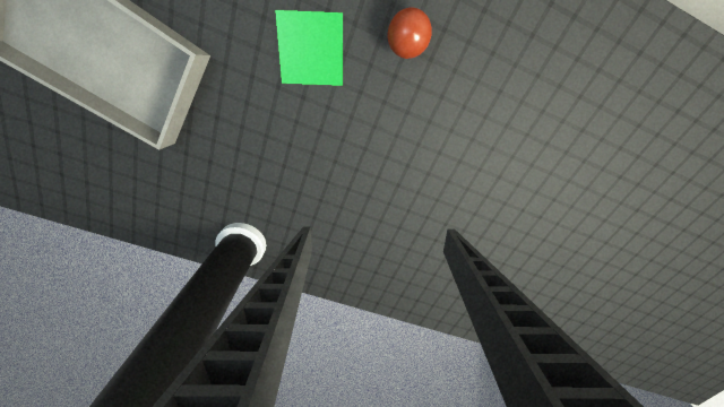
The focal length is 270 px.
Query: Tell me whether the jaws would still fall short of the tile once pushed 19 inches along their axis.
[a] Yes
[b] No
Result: b
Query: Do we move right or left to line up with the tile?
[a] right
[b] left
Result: b
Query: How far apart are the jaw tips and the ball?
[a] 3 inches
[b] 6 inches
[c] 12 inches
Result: c
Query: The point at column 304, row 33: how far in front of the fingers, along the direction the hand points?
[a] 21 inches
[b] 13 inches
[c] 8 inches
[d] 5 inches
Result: b
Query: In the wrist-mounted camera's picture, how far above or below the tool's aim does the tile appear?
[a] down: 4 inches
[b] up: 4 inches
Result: b
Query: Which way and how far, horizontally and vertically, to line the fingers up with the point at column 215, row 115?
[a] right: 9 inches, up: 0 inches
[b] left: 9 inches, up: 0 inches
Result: b
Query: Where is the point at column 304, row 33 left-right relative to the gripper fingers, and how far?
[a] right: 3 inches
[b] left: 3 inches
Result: b
